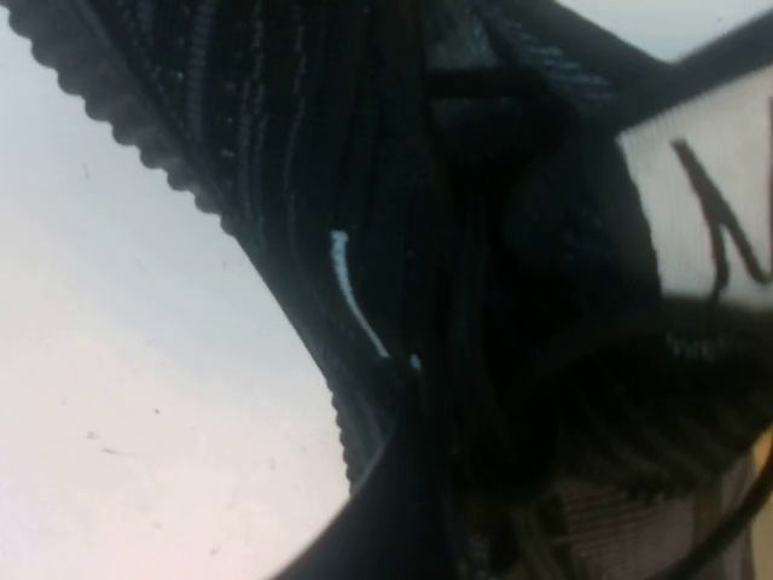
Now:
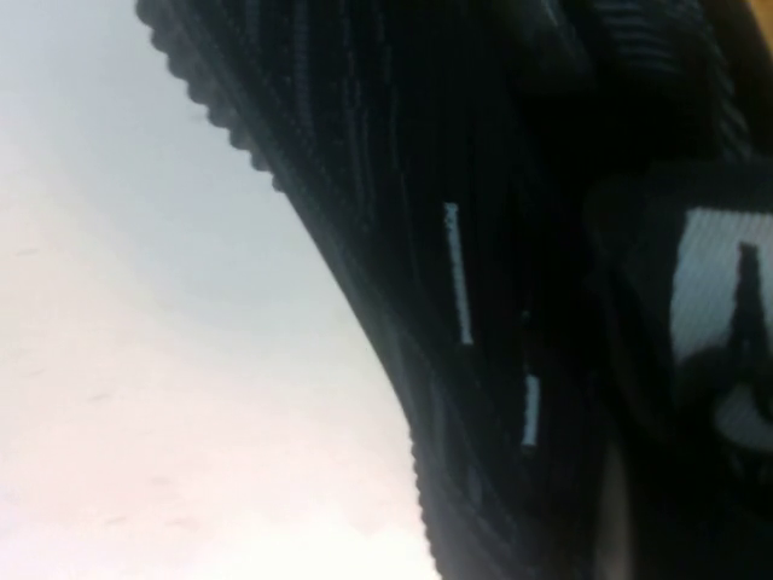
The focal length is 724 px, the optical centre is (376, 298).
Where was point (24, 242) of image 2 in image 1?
[154, 390]
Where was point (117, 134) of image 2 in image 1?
[242, 297]
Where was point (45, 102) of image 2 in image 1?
[183, 269]
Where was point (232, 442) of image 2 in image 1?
out of view
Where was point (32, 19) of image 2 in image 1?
[178, 200]
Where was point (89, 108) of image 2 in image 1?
[220, 274]
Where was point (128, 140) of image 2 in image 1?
[250, 303]
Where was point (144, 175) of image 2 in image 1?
[262, 334]
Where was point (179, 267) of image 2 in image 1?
[286, 418]
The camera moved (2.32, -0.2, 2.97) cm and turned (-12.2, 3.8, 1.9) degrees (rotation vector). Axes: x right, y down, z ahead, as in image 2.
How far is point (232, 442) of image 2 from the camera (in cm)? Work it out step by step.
In image 1: out of view, so can't triangulate
Depth ~ 34.7 cm
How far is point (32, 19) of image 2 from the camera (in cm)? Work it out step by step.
In image 1: (178, 200)
Lens distortion: small
With the camera's turn undone = (178, 200) rotated by (12.2, -3.8, -1.9) degrees = (107, 40)
Disparity in x = 107 - 32 = 75 px
Pixels from centre = 107 - 376 = -269 px
Depth = (focal length * move right - pixels from centre * move ahead) / disparity = (724 * 2.32 - (-269) * 2.97) / 75 = (1679.68 - (-798.93)) / 75 = 2478.61 / 75 = 33.0 cm
